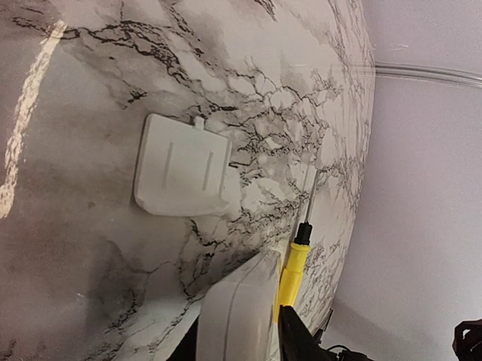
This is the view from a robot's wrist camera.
Determine if the small yellow-handled screwdriver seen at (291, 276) is positioned left of the end effector. True or false? false
